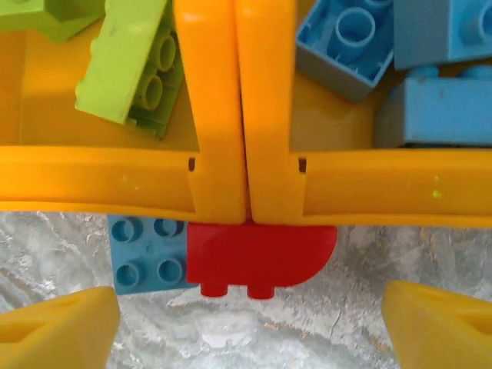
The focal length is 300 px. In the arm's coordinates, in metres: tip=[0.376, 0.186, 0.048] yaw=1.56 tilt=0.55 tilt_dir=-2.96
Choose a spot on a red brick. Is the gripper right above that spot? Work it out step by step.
Red brick: at (261, 257)
Spot straight below the gripper: (251, 295)
Offset right in the image ≈ 0.004 m
Offset up in the image ≈ 0.012 m
Image right, in the arm's axes = (cos(yaw), sin(yaw)) = (cos(1.56), sin(1.56)) = (0.011, 1.000)
Image up, in the arm's axes = (-sin(yaw), cos(yaw)) = (-1.000, 0.011)
Move = offset right × image right + offset up × image up = 0.004 × (0.011, 1.000) + 0.012 × (-1.000, 0.011) = (-0.012, 0.004) m
Target = tip + move = (0.376, 0.186) + (-0.012, 0.004) = (0.364, 0.190) m
Length of the move = √((-0.012)² + 0.004²) = 0.013 m
Lined up (within 0.02 m)? 0.013 < 0.02, so yes
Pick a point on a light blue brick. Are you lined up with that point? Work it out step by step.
Light blue brick: at (145, 252)
Spot straight below the gripper: (251, 295)
Offset right in the image ≈ -0.039 m
Offset up in the image ≈ 0.013 m
Image right, in the arm's axes = (cos(yaw), sin(yaw)) = (cos(1.56), sin(1.56)) = (0.011, 1.000)
Image up, in the arm's axes = (-sin(yaw), cos(yaw)) = (-1.000, 0.011)
Move = offset right × image right + offset up × image up = -0.039 × (0.011, 1.000) + 0.013 × (-1.000, 0.011) = (-0.013, -0.039) m
Target = tip + move = (0.376, 0.186) + (-0.013, -0.039) = (0.363, 0.147) m
Length of the move = √((-0.013)² + (-0.039)²) = 0.041 m
Lined up (within 0.02 m)? 0.041 ≥ 0.02, so no
